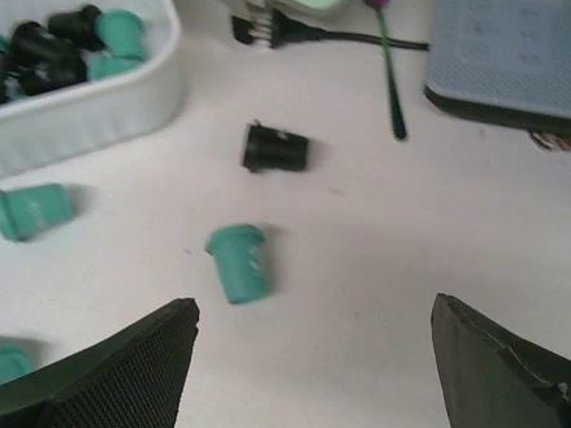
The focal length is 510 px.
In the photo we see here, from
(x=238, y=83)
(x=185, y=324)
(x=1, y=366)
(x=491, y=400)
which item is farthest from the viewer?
(x=238, y=83)

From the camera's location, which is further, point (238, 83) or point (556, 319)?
point (238, 83)

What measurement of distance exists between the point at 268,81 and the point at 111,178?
0.474 ft

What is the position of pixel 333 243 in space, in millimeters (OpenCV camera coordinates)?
(32, 20, 334)

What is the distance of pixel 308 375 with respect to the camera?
11.29 inches

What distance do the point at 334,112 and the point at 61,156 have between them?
0.201 metres

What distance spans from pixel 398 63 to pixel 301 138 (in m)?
0.131

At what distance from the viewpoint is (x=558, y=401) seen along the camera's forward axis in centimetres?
7.0

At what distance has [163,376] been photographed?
0.400 ft

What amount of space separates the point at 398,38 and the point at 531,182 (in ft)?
0.568

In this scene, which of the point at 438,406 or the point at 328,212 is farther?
the point at 328,212

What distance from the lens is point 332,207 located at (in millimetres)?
350

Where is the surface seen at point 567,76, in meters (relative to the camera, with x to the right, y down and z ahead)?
(0.193, -0.094, 0.344)

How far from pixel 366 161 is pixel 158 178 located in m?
0.148

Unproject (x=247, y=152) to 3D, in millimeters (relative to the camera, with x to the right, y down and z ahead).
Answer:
(-25, -40, 344)

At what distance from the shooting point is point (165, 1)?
1.220 feet

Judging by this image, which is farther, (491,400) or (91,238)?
(91,238)

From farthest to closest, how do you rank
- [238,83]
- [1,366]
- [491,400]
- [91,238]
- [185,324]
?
[238,83] → [91,238] → [1,366] → [185,324] → [491,400]

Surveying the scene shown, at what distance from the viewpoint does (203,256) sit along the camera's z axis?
0.332m

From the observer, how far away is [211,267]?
1.074 ft

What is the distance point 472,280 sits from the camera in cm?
31.5

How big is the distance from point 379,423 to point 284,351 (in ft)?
0.220

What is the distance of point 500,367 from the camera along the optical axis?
0.298ft
